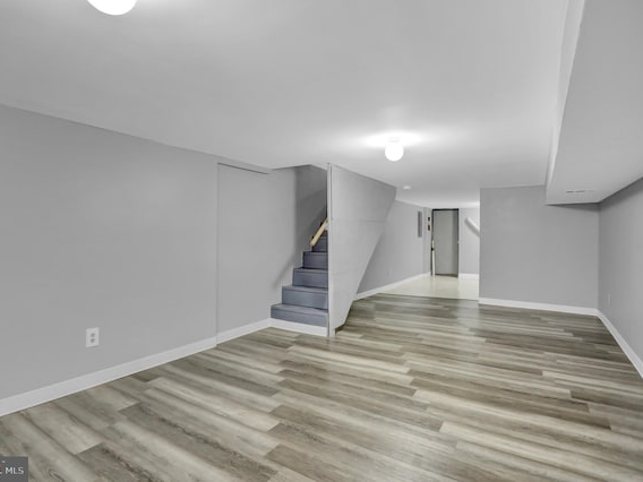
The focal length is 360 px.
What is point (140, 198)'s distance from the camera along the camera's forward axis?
10.8ft

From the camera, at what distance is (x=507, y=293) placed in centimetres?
645

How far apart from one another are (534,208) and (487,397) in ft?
14.6

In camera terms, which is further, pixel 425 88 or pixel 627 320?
pixel 627 320

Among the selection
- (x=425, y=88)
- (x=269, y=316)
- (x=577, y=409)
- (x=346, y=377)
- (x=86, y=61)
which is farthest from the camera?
(x=269, y=316)

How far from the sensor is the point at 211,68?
1962 millimetres

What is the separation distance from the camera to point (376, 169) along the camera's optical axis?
4.81 m

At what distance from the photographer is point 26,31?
1.59 m

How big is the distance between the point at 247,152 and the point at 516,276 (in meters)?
5.12

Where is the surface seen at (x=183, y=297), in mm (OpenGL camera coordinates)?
(-1426, -581, -3707)

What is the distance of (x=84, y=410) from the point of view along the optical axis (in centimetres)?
252

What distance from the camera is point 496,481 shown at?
6.07 ft

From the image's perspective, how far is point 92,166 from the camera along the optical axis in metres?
2.94

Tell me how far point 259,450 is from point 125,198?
2.38 m

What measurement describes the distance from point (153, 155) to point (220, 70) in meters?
1.78

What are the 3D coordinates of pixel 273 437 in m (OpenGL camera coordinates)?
(-0.30, -1.22, -2.24)

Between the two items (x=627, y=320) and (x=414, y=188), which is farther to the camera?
(x=414, y=188)

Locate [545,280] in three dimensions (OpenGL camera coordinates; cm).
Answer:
(373, -65, -613)

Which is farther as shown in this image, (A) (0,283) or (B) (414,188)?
(B) (414,188)

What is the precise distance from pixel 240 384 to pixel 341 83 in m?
2.46

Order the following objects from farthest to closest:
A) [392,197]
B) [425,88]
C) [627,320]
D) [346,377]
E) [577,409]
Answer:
[392,197] → [627,320] → [346,377] → [577,409] → [425,88]

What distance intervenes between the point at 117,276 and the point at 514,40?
3.26 meters

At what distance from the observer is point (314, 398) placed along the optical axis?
2782 millimetres
